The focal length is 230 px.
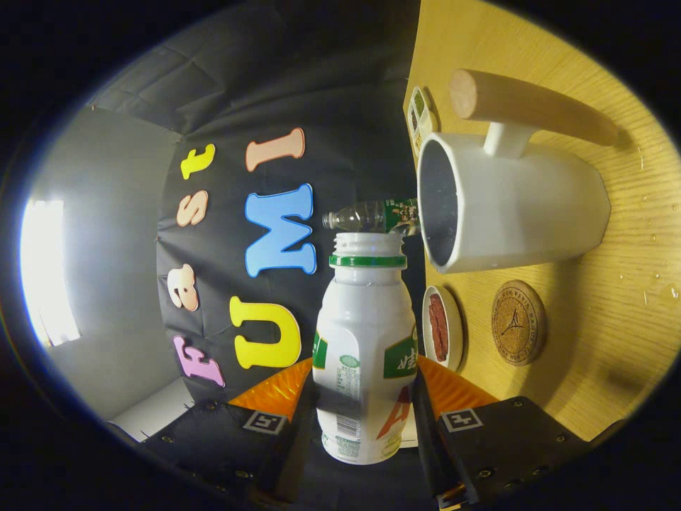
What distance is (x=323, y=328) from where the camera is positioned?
0.339ft

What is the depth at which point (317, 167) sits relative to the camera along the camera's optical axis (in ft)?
2.767

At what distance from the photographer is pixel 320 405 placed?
0.334 ft

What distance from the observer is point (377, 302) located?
0.097 meters

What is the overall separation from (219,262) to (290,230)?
14.85 inches

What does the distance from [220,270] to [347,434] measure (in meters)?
0.979

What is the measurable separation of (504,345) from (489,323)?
4.9 cm

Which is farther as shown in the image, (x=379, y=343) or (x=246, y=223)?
(x=246, y=223)

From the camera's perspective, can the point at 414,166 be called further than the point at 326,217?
Yes

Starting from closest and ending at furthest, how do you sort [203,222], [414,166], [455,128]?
1. [455,128]
2. [414,166]
3. [203,222]

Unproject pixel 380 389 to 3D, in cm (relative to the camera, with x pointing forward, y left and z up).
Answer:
(9.0, -1.7, -7.1)

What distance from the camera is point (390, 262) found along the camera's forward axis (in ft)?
0.328

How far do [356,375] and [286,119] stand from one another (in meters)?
1.117

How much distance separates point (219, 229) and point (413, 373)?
1033 millimetres

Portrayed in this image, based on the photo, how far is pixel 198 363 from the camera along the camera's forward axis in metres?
0.931

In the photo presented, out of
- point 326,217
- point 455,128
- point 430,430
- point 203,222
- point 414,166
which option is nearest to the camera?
point 430,430

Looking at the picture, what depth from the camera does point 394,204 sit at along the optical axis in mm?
326

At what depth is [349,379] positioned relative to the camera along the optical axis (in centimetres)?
9.2

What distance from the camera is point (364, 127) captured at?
0.803 m

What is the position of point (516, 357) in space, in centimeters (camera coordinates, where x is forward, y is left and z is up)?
(13.2, -14.2, -9.6)

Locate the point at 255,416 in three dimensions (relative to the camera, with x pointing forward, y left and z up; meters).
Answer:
(0.062, 0.035, -0.067)

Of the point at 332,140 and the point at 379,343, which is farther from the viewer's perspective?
the point at 332,140

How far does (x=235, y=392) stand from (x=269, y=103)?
5.154 ft
